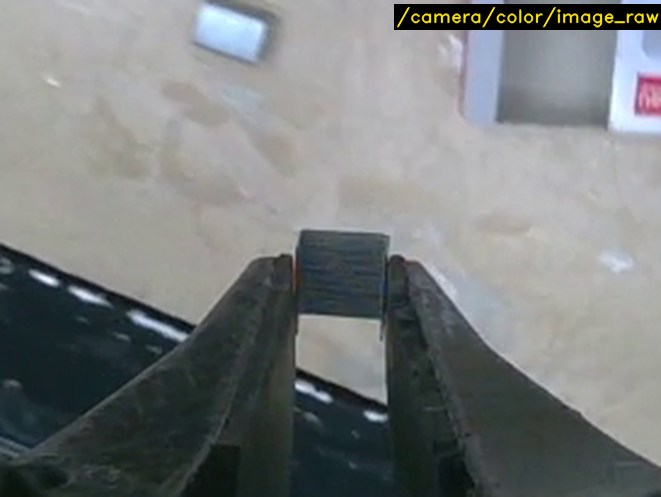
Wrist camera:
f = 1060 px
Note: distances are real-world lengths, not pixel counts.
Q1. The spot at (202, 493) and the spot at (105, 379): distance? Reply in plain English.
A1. That's roughly 26.3 cm.

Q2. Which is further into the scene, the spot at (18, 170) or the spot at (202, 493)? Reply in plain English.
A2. The spot at (18, 170), it's more distant.

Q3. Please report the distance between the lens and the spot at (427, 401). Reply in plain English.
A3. Looks like 10.4 cm.

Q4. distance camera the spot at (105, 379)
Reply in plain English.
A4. The camera is 32.8 cm from the spot at (105, 379).

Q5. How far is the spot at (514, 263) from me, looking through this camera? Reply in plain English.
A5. The depth is 28.8 cm.

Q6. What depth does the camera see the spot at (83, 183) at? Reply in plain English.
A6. 30.1 cm.

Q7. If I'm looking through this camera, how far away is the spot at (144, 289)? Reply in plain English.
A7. Depth: 31.4 cm.

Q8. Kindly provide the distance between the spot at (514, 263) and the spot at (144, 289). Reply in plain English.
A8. I get 10.8 cm.

